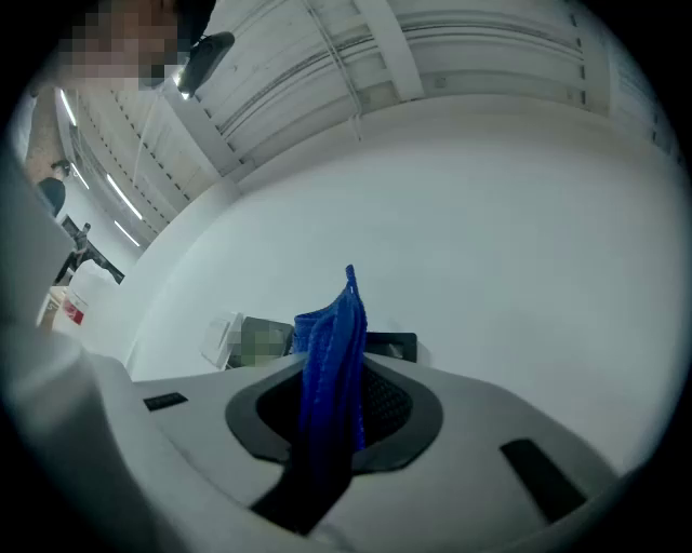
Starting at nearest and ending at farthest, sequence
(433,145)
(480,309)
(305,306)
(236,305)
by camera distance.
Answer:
(480,309) < (305,306) < (236,305) < (433,145)

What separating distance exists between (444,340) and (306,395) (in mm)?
98

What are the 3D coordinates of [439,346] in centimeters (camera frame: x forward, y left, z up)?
(10.3, -6.6, -5.1)

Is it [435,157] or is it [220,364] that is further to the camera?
[435,157]

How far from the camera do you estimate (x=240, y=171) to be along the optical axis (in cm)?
132.5

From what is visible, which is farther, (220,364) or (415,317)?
(220,364)

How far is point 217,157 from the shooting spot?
120.5cm

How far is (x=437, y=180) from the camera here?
23.2cm

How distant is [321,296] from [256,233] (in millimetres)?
331

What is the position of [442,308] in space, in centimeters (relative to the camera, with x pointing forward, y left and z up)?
(11.8, -7.6, -2.6)

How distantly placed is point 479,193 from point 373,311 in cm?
21.4

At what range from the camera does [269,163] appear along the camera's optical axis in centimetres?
106.3

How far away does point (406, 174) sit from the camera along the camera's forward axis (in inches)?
11.14

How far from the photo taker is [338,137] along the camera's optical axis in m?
0.81

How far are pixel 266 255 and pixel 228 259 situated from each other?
0.18 meters

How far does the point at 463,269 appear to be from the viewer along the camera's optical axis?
0.13m

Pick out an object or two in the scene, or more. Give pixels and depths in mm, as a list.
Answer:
- panel (266, 339): 167 mm
- cloth (333, 356): 76 mm

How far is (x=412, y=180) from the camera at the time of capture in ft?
0.85
